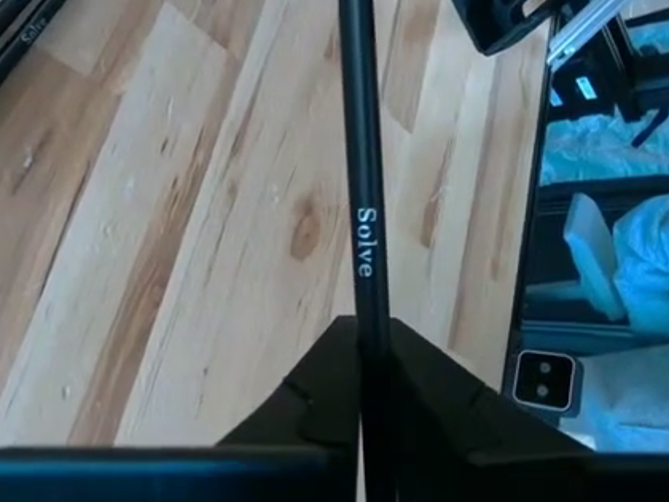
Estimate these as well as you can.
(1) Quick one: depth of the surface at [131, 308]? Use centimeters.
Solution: 19.5
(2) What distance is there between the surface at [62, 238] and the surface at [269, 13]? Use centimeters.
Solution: 14.9
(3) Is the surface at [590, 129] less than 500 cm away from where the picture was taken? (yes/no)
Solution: yes
